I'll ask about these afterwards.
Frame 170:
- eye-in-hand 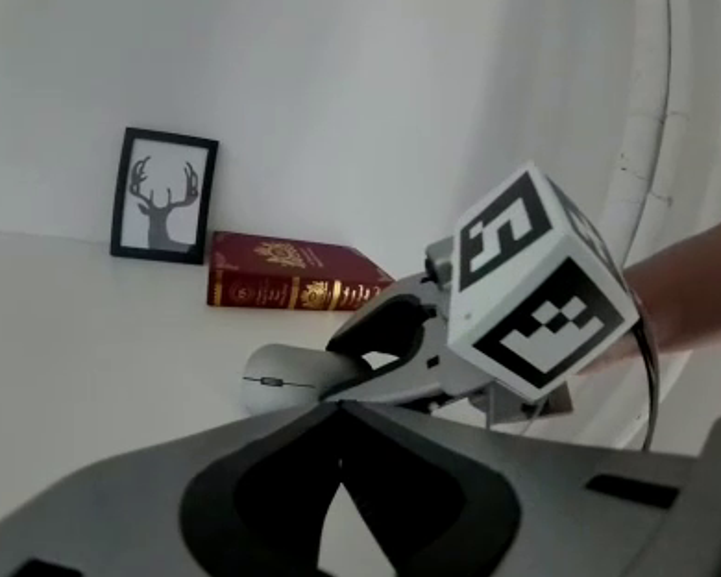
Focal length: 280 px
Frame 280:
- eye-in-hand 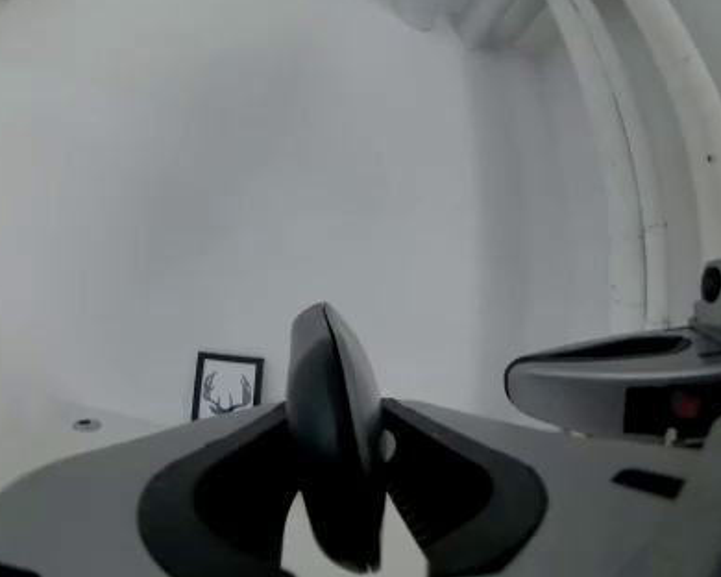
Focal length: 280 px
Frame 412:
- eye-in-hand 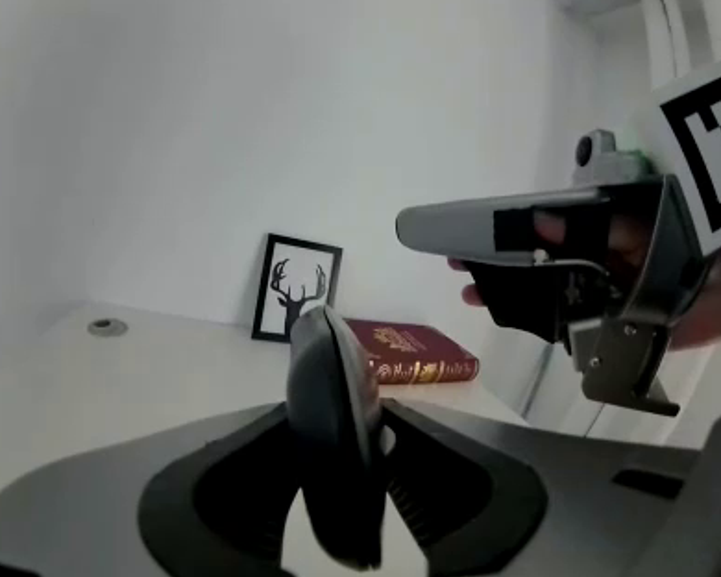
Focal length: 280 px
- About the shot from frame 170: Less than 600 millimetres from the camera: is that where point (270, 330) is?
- Yes
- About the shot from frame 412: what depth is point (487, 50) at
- 536 millimetres
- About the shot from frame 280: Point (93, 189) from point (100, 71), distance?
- 445 millimetres
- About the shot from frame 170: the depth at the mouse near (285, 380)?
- 195 millimetres
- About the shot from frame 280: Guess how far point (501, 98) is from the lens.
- 717 millimetres
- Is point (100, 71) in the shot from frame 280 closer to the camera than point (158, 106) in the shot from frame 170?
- No
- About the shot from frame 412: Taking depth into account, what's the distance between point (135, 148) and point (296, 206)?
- 319 millimetres
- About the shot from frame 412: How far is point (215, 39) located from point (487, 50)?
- 640 millimetres
